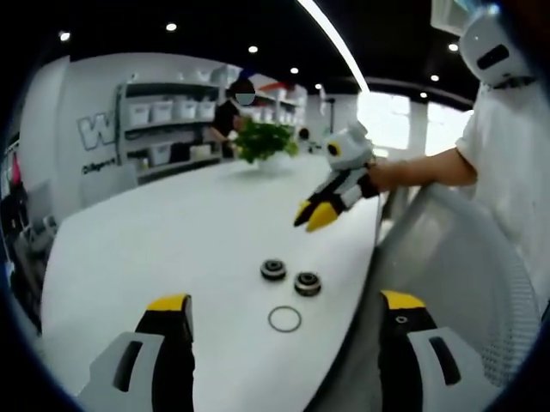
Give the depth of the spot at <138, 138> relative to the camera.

about 1790 millimeters

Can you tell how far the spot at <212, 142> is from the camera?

about 2836 millimeters

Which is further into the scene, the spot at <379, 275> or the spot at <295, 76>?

the spot at <295, 76>

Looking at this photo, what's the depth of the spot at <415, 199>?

about 299 millimeters

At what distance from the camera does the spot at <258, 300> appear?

about 249 millimeters

